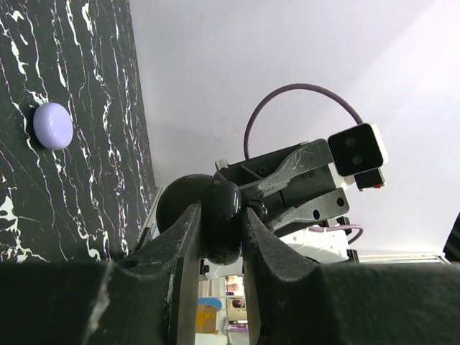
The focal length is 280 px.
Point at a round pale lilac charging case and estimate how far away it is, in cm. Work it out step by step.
Position in the image: (53, 127)
Edges: (45, 103), (61, 149)
Span in the image = √((61 - 45)² + (149 - 103)²) = 49 px
True span ≈ 4.8 cm
Distance = focal length · true span / span in the image = 280 · 4.8 / 49 = 27.4 cm
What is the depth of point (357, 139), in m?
0.252
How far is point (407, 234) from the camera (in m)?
0.870
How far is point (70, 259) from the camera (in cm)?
33.7
